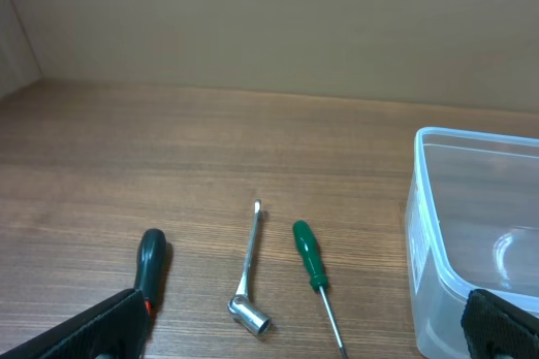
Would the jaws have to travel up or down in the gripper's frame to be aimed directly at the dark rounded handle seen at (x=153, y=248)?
down
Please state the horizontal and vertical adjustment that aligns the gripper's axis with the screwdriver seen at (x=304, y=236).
left: 0.4 cm / down: 10.7 cm
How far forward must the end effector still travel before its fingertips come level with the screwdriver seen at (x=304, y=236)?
18.8 cm
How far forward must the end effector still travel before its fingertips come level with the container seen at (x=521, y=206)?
22.3 cm
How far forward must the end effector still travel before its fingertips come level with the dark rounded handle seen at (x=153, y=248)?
15.9 cm
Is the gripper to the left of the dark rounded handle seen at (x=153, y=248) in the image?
no
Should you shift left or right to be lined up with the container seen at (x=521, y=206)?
right
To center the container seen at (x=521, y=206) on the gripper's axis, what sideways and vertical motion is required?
right: 21.6 cm / down: 9.4 cm
